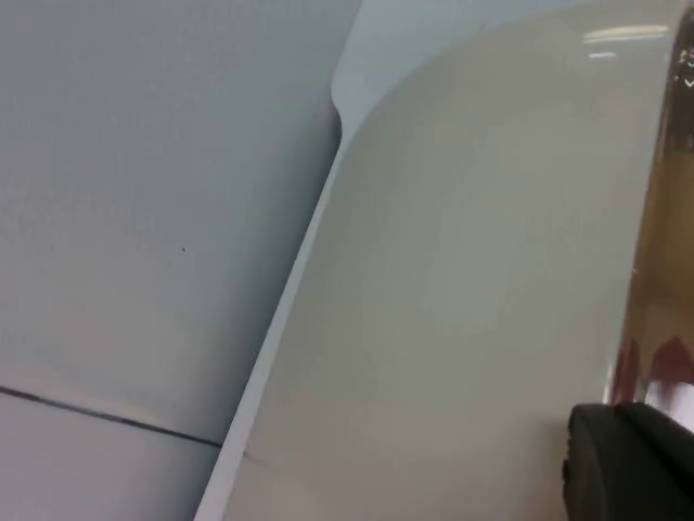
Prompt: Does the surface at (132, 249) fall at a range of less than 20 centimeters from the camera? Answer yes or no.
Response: No

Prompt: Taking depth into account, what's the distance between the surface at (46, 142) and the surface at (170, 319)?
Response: Between the surface at (46, 142) and the surface at (170, 319), the distance is 14.5 centimeters.

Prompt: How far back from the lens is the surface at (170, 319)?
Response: The distance between the camera and the surface at (170, 319) comes out to 42.2 centimeters.

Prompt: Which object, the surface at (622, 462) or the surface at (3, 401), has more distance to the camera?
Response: As for the surface at (622, 462) and the surface at (3, 401), the farther away is the surface at (3, 401).

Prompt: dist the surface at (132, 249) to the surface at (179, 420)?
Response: The distance of the surface at (132, 249) from the surface at (179, 420) is about 13.9 centimeters.

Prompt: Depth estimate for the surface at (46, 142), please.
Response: The distance between the lens and the surface at (46, 142) is 31.3 centimeters.

